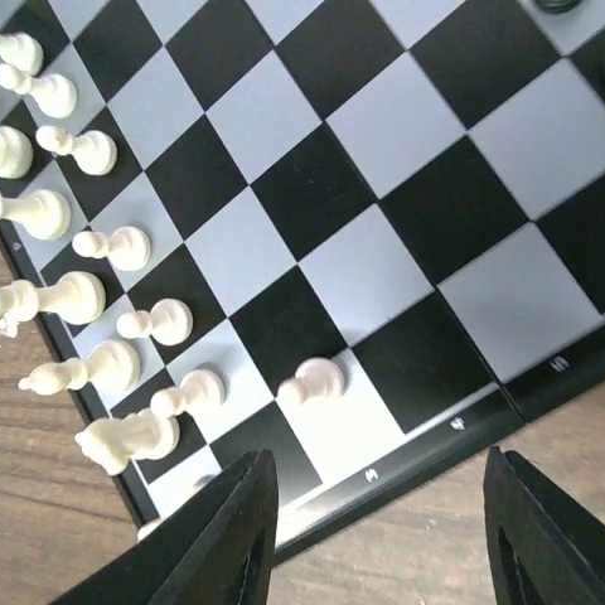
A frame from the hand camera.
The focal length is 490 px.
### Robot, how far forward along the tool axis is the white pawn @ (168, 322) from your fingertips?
roughly 7.2 cm

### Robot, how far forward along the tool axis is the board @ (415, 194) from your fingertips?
roughly 7.3 cm

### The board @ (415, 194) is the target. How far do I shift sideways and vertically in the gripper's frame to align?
1.0 cm right, 3.9 cm up

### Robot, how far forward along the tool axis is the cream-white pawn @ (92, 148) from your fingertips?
roughly 10.7 cm

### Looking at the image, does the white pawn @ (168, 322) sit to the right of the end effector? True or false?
false

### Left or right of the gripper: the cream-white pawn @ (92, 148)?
left

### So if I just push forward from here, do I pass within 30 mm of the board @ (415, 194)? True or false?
false

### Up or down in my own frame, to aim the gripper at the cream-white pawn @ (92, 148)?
up

